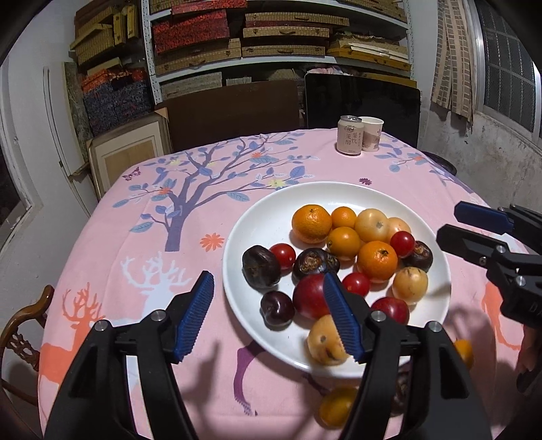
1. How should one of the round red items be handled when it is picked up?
Grip gently to avoid bruising.
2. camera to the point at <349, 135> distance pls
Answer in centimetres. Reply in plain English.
It's 43.1 cm away.
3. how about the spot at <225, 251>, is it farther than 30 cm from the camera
No
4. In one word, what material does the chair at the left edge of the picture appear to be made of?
Wood
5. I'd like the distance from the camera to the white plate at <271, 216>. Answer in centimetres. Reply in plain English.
Approximately 27.0 cm.
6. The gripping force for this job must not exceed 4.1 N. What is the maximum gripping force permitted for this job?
The maximum permitted gripping force is 4.1 N.
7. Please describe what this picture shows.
Black gripper fingers reach over a table with a pink tree-and-deer patterned covering, on which a large white dish holds orange, red, yellow and dark round produce, with stacked cases on shelves behind.
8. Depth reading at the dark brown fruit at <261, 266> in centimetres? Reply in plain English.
19.0 cm from the camera.
